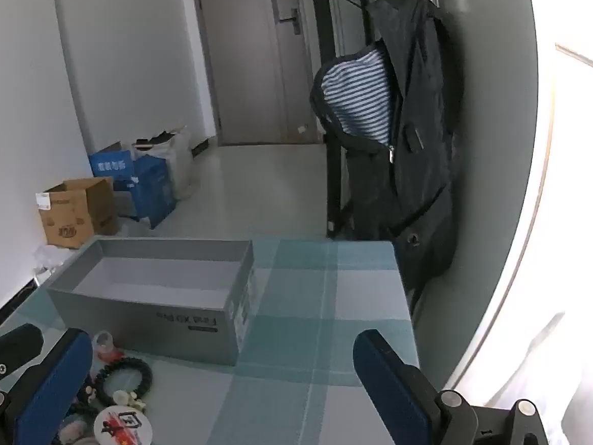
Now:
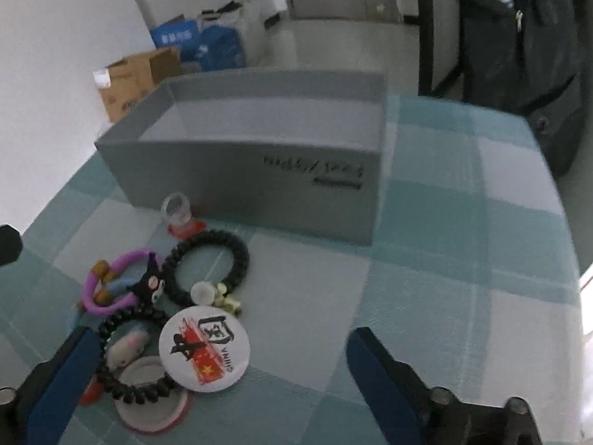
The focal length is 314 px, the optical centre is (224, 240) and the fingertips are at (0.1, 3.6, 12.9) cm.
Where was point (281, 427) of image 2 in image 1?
out of view
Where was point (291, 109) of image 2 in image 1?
[181, 270]
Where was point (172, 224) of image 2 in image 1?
[101, 352]
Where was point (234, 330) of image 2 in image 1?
[141, 421]
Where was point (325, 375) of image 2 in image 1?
out of view
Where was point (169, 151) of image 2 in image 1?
[96, 302]
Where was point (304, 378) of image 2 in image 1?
out of view
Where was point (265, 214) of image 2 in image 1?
[164, 347]
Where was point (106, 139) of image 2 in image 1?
[53, 286]
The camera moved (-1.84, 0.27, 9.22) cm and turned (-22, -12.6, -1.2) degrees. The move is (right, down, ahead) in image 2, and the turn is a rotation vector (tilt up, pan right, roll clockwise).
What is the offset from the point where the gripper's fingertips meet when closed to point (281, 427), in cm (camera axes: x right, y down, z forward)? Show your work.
Match in image 1: out of view, so can't triangulate
Estimated depth: about 11.4 cm
Right of the camera: about 2.4 cm
Down from the camera: about 7.9 cm
Offset = (right, down, depth) - fingertips = (2.4, 7.9, 11.4) - (0.1, 3.6, 12.9) = (2.3, 4.3, -1.5) cm
If I closed now, would that point be between the fingertips? no
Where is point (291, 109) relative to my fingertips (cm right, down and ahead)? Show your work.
Match in image 1: (181, 270)
Lens distortion: too large to triangulate
Estimated depth: about 21.7 cm
Right of the camera: about 5.0 cm
Down from the camera: about -9.8 cm
Offset = (right, down, depth) - fingertips = (5.0, -9.8, 21.7) - (0.1, 3.6, 12.9) = (4.9, -13.4, 8.8) cm
If I closed now, would that point be between the fingertips? no
